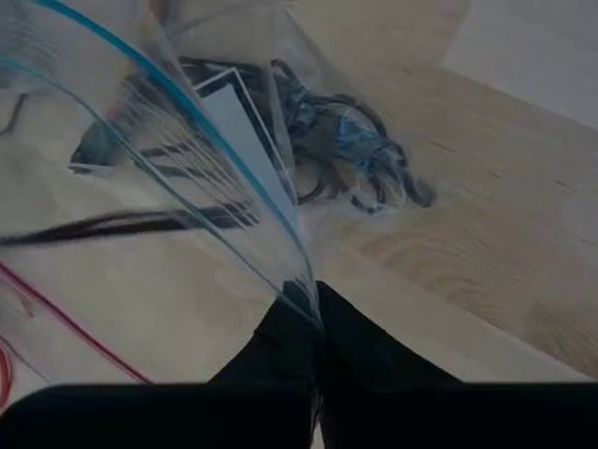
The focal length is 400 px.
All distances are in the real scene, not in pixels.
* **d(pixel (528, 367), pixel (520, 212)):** 69 mm
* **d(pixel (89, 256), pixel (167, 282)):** 61 mm
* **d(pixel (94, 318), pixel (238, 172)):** 151 mm
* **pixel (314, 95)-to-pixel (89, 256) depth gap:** 68 mm
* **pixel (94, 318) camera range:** 261 mm
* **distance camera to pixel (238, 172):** 202 mm
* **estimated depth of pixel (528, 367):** 180 mm
